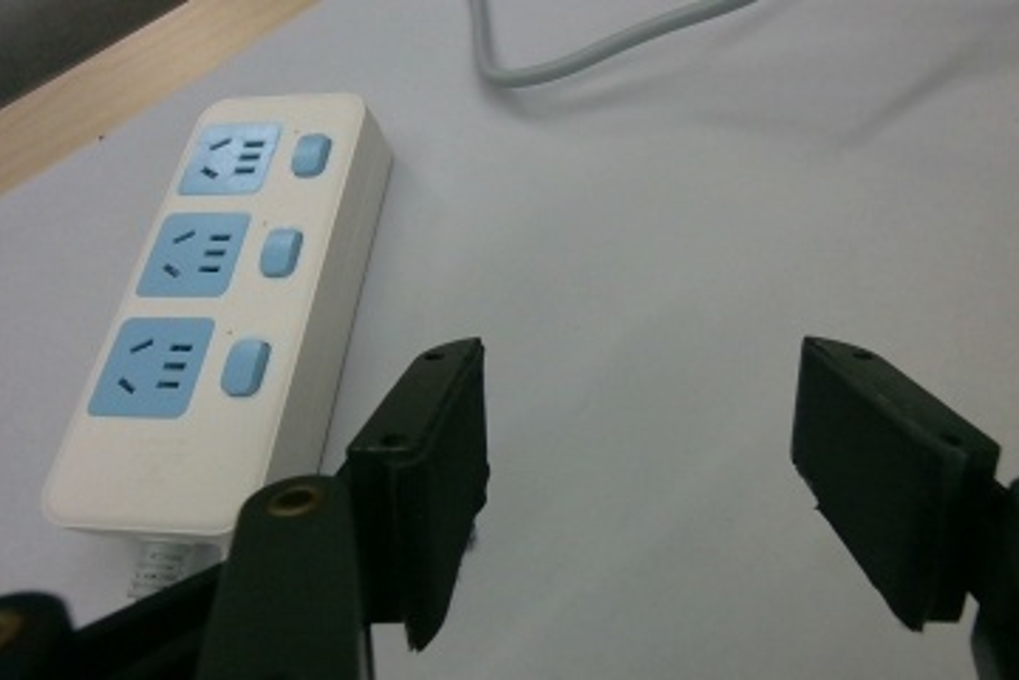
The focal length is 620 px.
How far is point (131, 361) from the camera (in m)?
0.20
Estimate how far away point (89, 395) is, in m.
0.19
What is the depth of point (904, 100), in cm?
24.7
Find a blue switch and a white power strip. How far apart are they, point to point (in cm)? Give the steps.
Blue switch: pixel (315, 145), depth ≈ 22.4 cm
White power strip: pixel (205, 403), depth ≈ 18.7 cm
Gap across the image ≈ 9.2 cm
Depth gap = 22.4 - 18.7 = 3.7 cm
Straight-line distance = √(gap across the image² + depth gap²) = √(9.2² + 3.7²) = 9.9 cm
